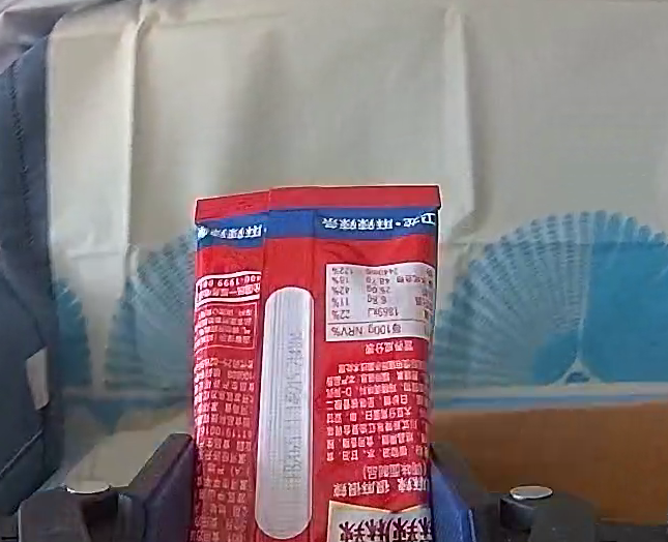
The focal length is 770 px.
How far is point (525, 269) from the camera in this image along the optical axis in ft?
2.159

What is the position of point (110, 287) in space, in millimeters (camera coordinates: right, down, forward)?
(-207, 15, 696)

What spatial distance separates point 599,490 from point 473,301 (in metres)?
0.262

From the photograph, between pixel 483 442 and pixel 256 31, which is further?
pixel 256 31

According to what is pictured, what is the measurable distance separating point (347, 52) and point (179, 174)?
18.8 centimetres

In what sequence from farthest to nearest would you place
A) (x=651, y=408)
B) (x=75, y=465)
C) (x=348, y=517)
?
(x=75, y=465) > (x=651, y=408) > (x=348, y=517)

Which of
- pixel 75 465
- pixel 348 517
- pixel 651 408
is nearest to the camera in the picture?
pixel 348 517

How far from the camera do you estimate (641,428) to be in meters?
0.412

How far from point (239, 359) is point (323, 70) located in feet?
1.860

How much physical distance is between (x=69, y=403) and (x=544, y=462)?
475mm

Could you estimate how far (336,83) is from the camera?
0.677m

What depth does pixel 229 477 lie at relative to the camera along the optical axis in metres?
0.134

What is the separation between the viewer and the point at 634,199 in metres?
0.644

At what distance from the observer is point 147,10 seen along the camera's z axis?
2.324 feet

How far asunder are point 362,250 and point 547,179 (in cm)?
53.4

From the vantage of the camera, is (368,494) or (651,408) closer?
(368,494)

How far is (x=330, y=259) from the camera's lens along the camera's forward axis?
15.6cm

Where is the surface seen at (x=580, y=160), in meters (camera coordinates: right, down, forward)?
(0.216, -0.096, 0.649)

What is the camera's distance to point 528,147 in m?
0.655

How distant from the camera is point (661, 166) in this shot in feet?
2.096

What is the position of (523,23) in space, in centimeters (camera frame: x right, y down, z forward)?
(16.9, -22.0, 65.1)

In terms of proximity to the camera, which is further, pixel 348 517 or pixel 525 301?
pixel 525 301

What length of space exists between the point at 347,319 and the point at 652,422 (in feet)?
1.072
